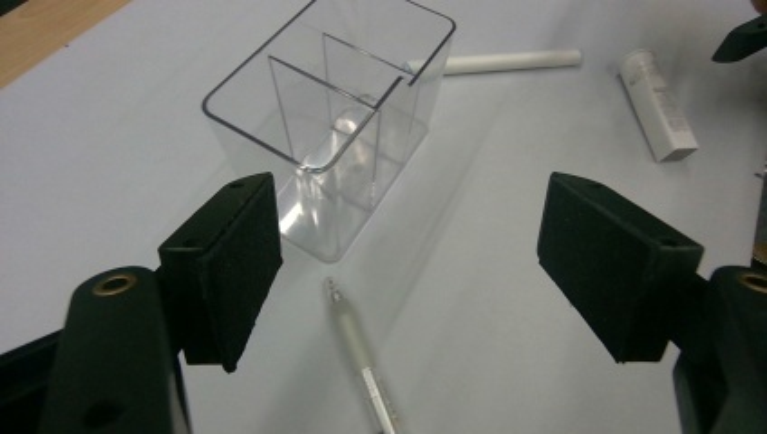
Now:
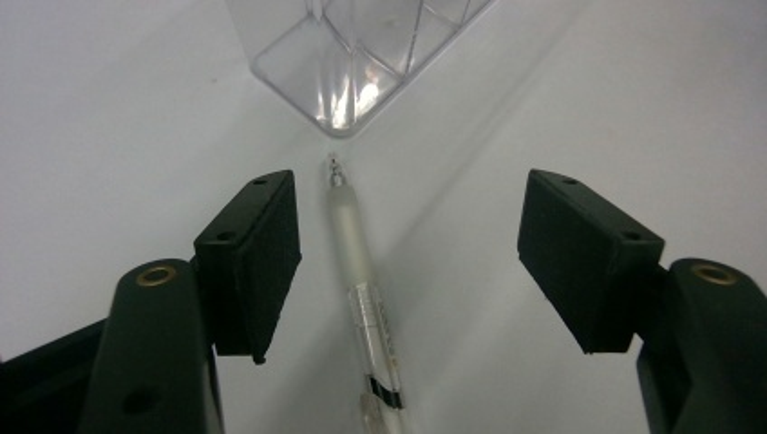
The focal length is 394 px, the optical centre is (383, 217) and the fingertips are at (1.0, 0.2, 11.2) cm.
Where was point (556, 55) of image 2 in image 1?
[473, 172]
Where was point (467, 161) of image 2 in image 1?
[424, 263]
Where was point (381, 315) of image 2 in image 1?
[382, 388]
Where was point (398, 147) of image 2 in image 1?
[374, 262]
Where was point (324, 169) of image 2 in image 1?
[325, 288]
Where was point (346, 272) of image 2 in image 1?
[353, 362]
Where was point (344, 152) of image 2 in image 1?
[336, 273]
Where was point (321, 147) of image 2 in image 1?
[319, 272]
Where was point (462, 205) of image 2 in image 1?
[426, 296]
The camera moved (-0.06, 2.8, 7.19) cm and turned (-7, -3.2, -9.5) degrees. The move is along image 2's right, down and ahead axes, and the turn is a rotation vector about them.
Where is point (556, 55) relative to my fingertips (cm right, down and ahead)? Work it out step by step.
Same point in image 1: (473, 172)
Lens distortion: small
With the camera's turn undone = (473, 172) rotated by (7, 3.2, 9.5) degrees = (509, 139)
Shift in y = 139 - 55 = 84 px
Pixels from centre = 139 - 217 = -78 px
Depth = (focal length * move down - pixels from centre * move ahead) / shift = (394 * 2.8 - (-78) * 7.19) / 84 = (1103.2 - (-560.82)) / 84 = 1664.02 / 84 = 19.8 cm
Right of the camera = (x - centre x) * depth / focal length = (556 - 383) * 19.8 / 394 = 8.7 cm
Down from the camera = (y - centre y) * depth / focal length = (55 - 217) * 19.8 / 394 = -8.1 cm
From the fingertips = (right, down, depth) - fingertips = (8.7, -8.1, 19.8) - (1.0, 0.2, 11.2) = (7.7, -8.3, 8.6) cm
Between the fingers? no
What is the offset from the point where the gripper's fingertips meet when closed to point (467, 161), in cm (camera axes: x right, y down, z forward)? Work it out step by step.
Same point in image 1: (424, 263)
Lens distortion: small
With the camera's turn undone = (424, 263) rotated by (7, 3.2, 9.5) degrees = (442, 223)
Shift in y = 223 - 161 = 62 px
Pixels from centre = 223 - 217 = 6 px
Depth = (focal length * move down - pixels from centre * move ahead) / shift = (394 * 2.8 - 6 * 7.19) / 62 = (1103.2 - 43.14) / 62 = 1060.06 / 62 = 17.1 cm
Right of the camera = (x - centre x) * depth / focal length = (467 - 383) * 17.1 / 394 = 3.6 cm
Down from the camera = (y - centre y) * depth / focal length = (161 - 217) * 17.1 / 394 = -2.4 cm
From the fingertips = (right, down, depth) - fingertips = (3.6, -2.4, 17.1) - (1.0, 0.2, 11.2) = (2.6, -2.6, 5.9) cm
Between the fingers? no
